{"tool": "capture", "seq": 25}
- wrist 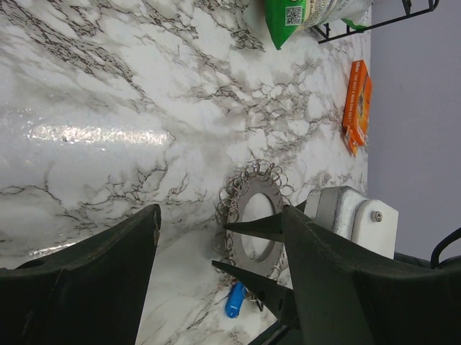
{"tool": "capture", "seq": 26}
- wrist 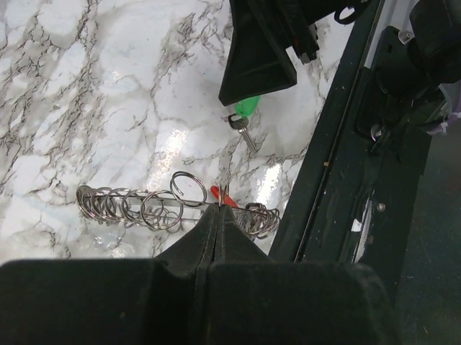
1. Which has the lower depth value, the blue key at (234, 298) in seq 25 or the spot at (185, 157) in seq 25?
The spot at (185, 157) in seq 25, by the look of it.
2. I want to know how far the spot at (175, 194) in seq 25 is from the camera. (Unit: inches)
It's 10.1 inches away.
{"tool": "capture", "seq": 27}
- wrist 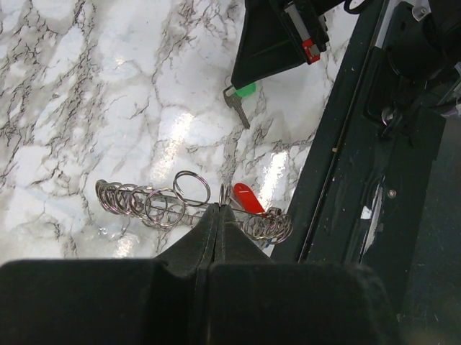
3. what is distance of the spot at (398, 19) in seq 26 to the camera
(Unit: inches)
17.5 inches.
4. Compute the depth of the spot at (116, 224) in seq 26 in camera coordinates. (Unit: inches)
It's 11.1 inches away.
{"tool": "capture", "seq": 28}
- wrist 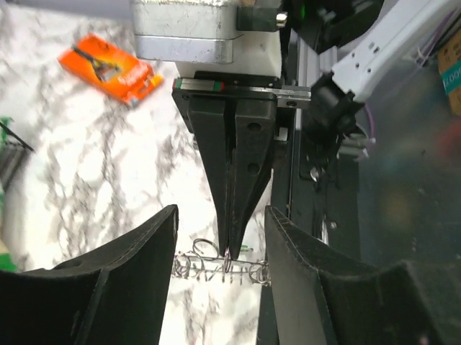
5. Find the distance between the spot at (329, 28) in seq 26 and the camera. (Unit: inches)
Close to 16.1 inches.
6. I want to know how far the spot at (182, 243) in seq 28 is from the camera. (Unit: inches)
Maybe 18.4 inches.
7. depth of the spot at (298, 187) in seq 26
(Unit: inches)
Roughly 13.3 inches.
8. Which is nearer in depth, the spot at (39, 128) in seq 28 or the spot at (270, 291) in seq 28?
The spot at (270, 291) in seq 28 is nearer.
